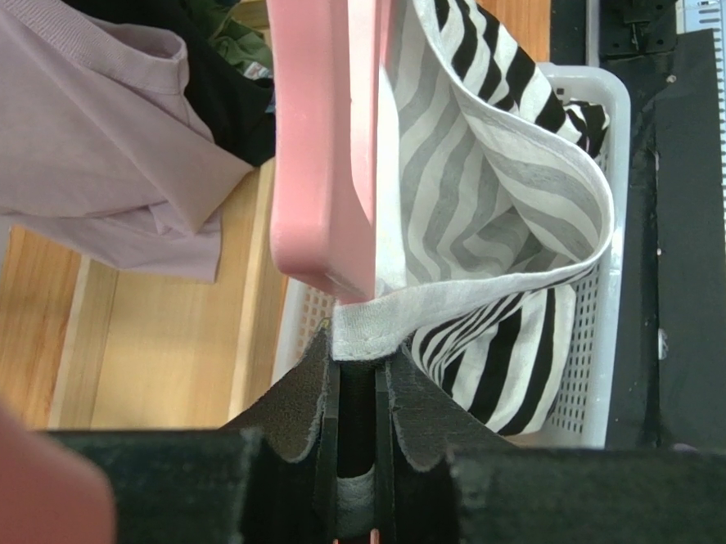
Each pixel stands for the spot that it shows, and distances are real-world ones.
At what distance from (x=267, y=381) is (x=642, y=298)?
1.238 feet

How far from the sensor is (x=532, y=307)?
0.436 meters

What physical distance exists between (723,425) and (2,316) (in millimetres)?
832

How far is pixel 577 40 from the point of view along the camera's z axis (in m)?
0.561

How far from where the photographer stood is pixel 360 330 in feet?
0.348

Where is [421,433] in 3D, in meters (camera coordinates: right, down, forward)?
(0.008, 0.023, 0.075)

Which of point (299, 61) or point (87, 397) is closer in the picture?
point (299, 61)

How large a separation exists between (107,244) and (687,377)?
1.937 feet

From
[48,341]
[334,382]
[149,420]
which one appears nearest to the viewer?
[334,382]

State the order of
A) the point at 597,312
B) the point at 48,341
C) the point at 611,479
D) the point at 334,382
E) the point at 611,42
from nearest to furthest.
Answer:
the point at 611,479
the point at 334,382
the point at 597,312
the point at 611,42
the point at 48,341

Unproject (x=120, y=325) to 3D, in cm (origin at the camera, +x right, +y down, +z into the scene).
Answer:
(-29.3, 6.4, 64.1)

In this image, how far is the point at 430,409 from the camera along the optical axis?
0.086 metres

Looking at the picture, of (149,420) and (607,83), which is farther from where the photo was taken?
(149,420)

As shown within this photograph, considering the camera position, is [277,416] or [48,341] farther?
[48,341]

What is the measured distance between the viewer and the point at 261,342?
55.3 centimetres

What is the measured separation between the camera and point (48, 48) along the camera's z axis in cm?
29.7

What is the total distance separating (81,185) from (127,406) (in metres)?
0.267

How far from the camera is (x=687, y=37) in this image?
521 millimetres

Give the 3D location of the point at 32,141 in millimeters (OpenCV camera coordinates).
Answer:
(-256, -101, 407)

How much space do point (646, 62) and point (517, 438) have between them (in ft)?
1.279

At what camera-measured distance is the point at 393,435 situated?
0.075 m

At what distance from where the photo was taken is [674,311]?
1.543ft

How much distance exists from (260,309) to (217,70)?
0.778 ft
